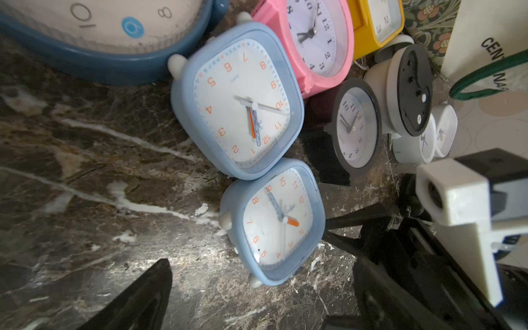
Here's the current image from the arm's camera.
**Question:** Determine whether the blue round clock at (272,211) is within 4.7 centimetres of the end-effector fingertips. Answer yes or no.
**Answer:** no

**Question:** Would you say the pink clock at (312,28) is left or right of the gripper?
**Answer:** right

**Question:** Q: in the end effector's frame, how should the end effector translate to align with the yellow clock at (369,24)?
**Answer:** right by 12.4 centimetres, up by 12.7 centimetres

**Question:** After going 27 centimetres forward, am I still short of the pink clock at (312,28)? Answer yes or no.
**Answer:** no

